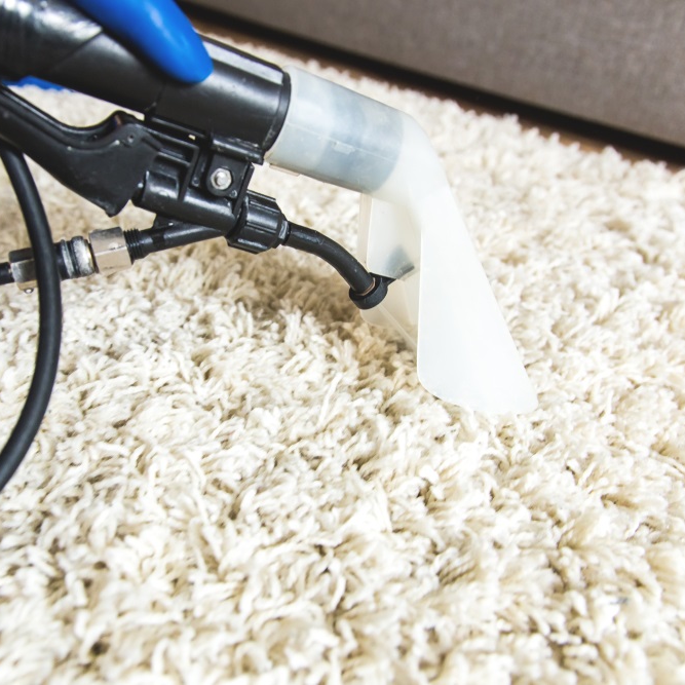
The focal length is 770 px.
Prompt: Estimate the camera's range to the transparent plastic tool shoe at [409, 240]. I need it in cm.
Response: 33 cm

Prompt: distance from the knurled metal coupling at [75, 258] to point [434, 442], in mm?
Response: 156 mm

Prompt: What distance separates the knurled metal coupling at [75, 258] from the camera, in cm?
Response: 29 cm

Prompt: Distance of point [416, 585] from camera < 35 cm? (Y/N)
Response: Y

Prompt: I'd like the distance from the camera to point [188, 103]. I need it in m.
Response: 0.26 m

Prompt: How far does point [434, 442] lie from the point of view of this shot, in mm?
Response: 310 mm

